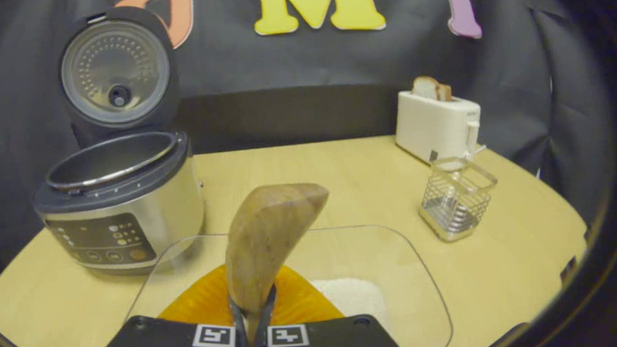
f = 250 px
Query: How far is the surface at [398, 11] from me, looking through this camera (millimeters)?
Result: 524 mm
Query: What's the depth of the surface at [158, 246] in this frame (millimeters)?
Result: 234 mm
Query: Could you tell me how far apart the surface at [371, 71] and the surface at [210, 13] really are (millimeters)?
Result: 485 mm
Query: Which of these two is further from the camera: the surface at [371, 71], the surface at [293, 288]?
Result: the surface at [371, 71]
Query: Find the real distance, not the image one, between the surface at [158, 246] and the surface at [293, 288]. Give it in millimeters.
Result: 207 mm
Query: What's the 3D distance the surface at [398, 11] to the surface at [306, 210] (millimeters)?
Result: 737 mm
Query: distance camera the surface at [306, 210]
Give it in millimeters.
Result: 92 mm
Query: Let me know the depth of the surface at [210, 13]. Give it in millimeters.
Result: 520 mm
